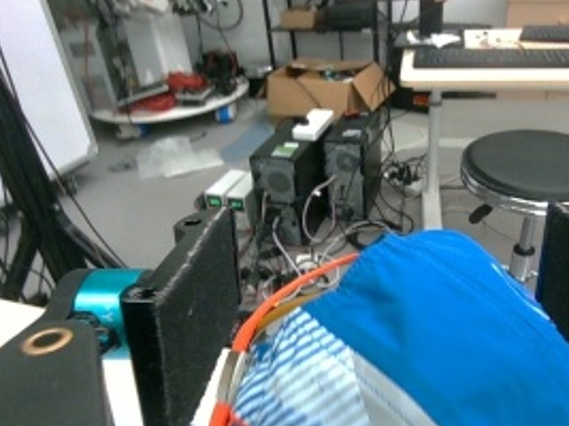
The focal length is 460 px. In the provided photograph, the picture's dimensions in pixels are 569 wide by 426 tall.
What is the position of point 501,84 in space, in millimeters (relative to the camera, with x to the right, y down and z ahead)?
(552, -328, 1120)

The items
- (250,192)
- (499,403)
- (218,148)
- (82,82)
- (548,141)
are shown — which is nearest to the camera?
(499,403)

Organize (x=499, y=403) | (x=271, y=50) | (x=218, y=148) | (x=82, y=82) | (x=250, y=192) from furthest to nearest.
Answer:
(x=271, y=50) → (x=82, y=82) → (x=218, y=148) → (x=250, y=192) → (x=499, y=403)

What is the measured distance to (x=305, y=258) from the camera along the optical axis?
1574 mm

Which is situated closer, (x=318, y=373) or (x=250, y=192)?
(x=318, y=373)

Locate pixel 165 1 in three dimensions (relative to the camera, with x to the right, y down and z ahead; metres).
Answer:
(-0.625, -1.129, 2.558)

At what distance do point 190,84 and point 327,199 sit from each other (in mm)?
1362

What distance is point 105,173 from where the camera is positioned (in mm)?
2409

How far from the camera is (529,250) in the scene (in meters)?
1.015

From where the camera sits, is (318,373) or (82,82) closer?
(318,373)

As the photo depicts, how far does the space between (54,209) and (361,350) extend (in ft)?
4.646

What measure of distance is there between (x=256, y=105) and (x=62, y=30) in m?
1.118

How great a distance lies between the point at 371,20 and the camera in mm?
2559

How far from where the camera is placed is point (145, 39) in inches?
106.49

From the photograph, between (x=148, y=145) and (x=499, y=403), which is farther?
(x=148, y=145)

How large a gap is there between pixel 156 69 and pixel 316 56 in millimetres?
1009

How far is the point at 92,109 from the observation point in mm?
2781

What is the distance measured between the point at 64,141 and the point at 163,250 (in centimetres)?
78.2

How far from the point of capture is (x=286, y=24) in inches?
111.90

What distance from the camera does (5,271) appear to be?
4.156ft

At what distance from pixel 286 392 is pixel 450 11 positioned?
2503mm

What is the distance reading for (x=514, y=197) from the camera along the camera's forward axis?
32.01 inches

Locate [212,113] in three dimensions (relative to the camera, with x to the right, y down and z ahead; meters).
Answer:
(-0.432, -0.605, 2.910)
